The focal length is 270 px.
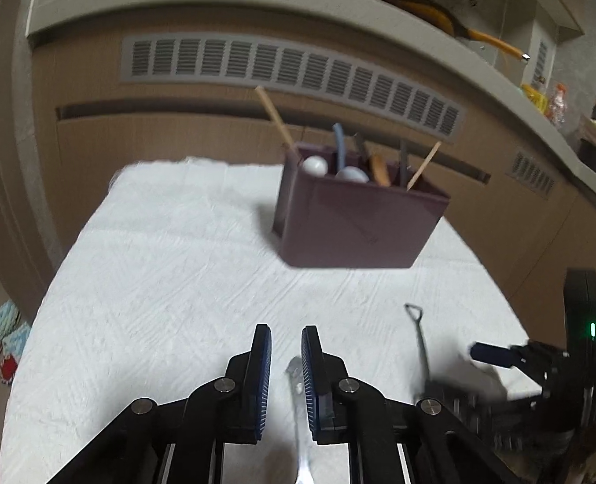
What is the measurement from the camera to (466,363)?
8.86 inches

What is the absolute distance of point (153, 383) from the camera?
5.90 inches

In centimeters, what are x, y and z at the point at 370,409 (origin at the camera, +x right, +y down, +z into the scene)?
(2.1, 4.6, 6.3)

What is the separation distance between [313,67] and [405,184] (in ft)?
0.713

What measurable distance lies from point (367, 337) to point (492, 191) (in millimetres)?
543

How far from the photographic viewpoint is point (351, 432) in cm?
6.0

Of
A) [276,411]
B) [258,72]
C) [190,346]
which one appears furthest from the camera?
[258,72]

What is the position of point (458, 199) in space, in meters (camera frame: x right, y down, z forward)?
(0.357, -0.101, 0.524)

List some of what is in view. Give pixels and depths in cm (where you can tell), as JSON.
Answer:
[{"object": "maroon utensil holder", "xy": [353, 222], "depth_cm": 25.8}, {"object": "pan", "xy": [437, 7]}, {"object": "silver spoon", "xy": [302, 460], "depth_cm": 13.4}, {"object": "white-clothed table", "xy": [159, 271], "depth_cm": 23.0}, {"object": "shovel-shaped spoon", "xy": [419, 345], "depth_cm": 23.4}]

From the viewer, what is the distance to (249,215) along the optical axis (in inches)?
13.19

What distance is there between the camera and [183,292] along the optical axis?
0.722ft

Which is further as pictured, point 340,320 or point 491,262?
point 491,262

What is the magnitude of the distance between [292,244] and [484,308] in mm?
284

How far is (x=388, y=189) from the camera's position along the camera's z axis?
241 mm

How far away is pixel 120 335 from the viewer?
170 mm

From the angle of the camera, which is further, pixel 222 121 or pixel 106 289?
pixel 222 121

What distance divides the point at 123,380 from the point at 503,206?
31.70 inches

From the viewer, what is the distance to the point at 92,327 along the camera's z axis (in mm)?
165
